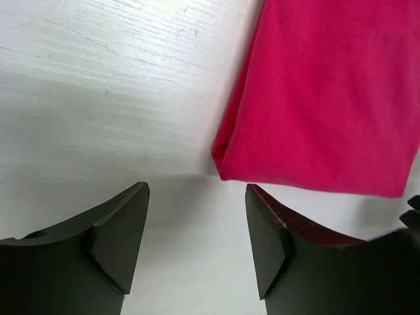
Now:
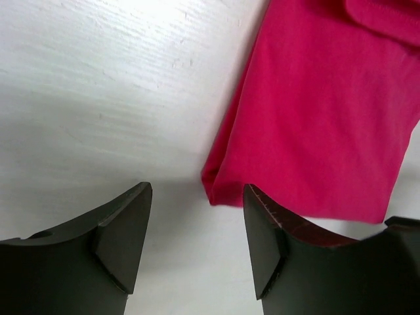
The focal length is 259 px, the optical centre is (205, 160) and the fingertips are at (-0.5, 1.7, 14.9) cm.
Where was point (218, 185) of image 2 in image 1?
[228, 160]
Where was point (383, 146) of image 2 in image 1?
[403, 116]
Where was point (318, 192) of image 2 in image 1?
[332, 165]
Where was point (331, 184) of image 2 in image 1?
[346, 158]
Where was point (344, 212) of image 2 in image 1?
[360, 187]
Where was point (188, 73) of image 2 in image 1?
[194, 45]
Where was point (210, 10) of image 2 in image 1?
out of view
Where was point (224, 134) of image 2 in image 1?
[233, 107]
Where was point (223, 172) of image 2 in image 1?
[233, 147]
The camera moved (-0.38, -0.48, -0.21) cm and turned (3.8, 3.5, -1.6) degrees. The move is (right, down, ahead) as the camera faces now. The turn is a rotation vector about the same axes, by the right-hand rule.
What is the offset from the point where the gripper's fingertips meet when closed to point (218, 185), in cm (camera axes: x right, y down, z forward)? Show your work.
Match in image 1: (228, 160)
Lens distortion: small
Without the rotation = (228, 160) rotated by (-3.8, -3.5, 1.6) degrees = (212, 178)
Shift in y = 178 - 185 = -7 px, too small to triangulate
Depth ≈ 16.5 cm
Right of the camera = (x - centre x) * depth / focal length = (218 - 205) * 16.5 / 259 = 0.8 cm
Down from the camera = (y - centre y) * depth / focal length = (185 - 160) * 16.5 / 259 = 1.6 cm
Offset = (right, down, depth) - fingertips = (0.8, 1.6, 16.5) - (-0.5, 1.7, 14.9) = (1.3, -0.1, 1.6) cm
Would closing now pinch that exact spot? maybe
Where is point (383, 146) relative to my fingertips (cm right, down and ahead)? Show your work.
Match in image 1: (403, 116)
Lens distortion: small
Without the rotation = (403, 116) rotated by (-3.8, -3.5, 1.6) degrees = (378, 140)
Shift in y = 140 - 146 = -6 px, too small to triangulate
Depth ≈ 22.9 cm
Right of the camera ≈ 16.0 cm
Down from the camera ≈ -1.3 cm
Offset = (right, down, depth) - fingertips = (16.0, -1.3, 22.9) - (-0.5, 1.7, 14.9) = (16.5, -3.0, 8.0) cm
Would closing now pinch that exact spot? no
